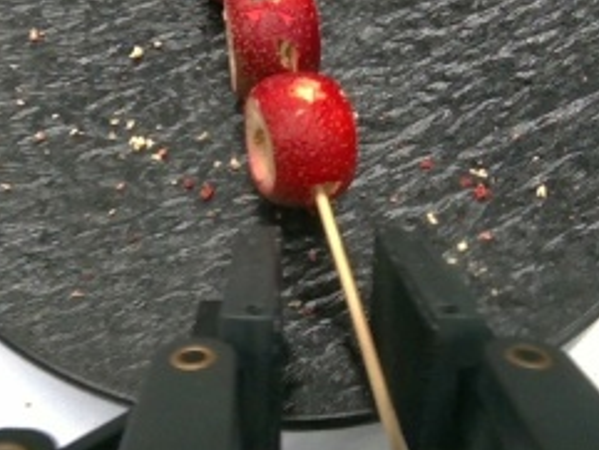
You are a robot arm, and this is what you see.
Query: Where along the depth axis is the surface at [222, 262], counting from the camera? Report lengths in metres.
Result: 0.123 metres.
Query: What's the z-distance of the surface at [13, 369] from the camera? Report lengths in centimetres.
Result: Somewhere near 12.5 centimetres.
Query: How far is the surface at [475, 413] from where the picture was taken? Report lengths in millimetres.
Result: 74 millimetres or so.
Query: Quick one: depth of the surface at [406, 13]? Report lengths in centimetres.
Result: It's 15.6 centimetres away.
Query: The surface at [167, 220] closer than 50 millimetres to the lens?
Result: No
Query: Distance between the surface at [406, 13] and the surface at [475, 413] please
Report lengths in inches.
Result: I get 4.7 inches.
